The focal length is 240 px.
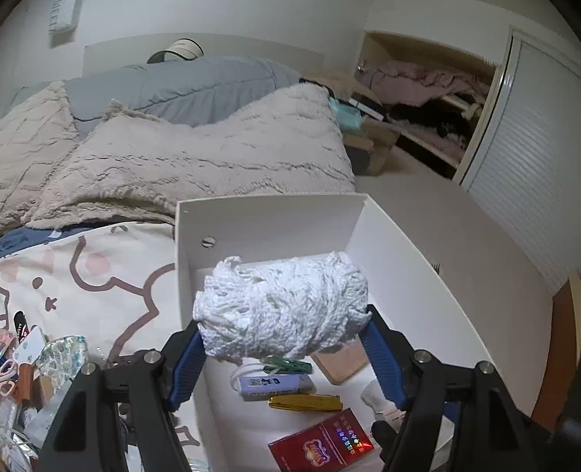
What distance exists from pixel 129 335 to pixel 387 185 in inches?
29.26

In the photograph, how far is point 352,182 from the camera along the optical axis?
15.45 inches

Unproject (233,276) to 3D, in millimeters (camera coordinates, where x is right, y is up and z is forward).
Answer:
(-23, -16, 93)

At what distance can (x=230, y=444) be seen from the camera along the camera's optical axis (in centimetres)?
16.1

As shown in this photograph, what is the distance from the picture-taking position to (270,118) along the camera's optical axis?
45.6 centimetres

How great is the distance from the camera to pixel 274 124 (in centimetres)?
44.3

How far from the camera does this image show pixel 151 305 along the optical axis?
25.6cm

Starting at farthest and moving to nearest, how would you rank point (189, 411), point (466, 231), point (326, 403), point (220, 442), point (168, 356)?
point (466, 231), point (326, 403), point (189, 411), point (220, 442), point (168, 356)

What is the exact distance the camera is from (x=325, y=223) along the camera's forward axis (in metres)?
0.341

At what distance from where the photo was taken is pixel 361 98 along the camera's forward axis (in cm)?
58.0

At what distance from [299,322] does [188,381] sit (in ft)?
0.157

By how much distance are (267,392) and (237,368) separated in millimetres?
48

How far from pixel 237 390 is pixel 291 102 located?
515mm

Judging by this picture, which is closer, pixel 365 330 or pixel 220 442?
pixel 365 330

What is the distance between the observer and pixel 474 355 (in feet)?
0.561

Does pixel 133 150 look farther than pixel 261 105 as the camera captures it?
No

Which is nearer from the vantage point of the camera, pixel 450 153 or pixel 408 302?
pixel 408 302

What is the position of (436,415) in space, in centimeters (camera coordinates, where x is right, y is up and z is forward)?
(4.1, -4.9, 4.3)

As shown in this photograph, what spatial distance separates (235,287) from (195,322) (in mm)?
25

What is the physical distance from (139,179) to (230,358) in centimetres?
36.0

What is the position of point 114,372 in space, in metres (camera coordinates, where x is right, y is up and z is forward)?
(-0.064, -0.049, 0.059)

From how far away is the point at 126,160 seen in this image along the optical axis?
356mm

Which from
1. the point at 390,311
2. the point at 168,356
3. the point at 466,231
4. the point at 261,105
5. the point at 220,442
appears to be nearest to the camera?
the point at 168,356
